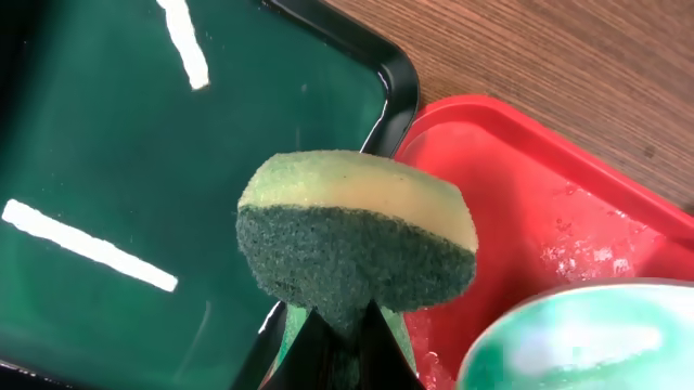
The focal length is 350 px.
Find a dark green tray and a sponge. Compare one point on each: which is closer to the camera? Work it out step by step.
Dark green tray: pixel (136, 147), depth ≈ 18.8 cm
Sponge: pixel (355, 228), depth ≈ 7.5 cm
Depths: 7.5 < 18.8
Closer: sponge
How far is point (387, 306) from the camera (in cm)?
8.5
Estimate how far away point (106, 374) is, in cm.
22.0
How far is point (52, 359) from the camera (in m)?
0.214
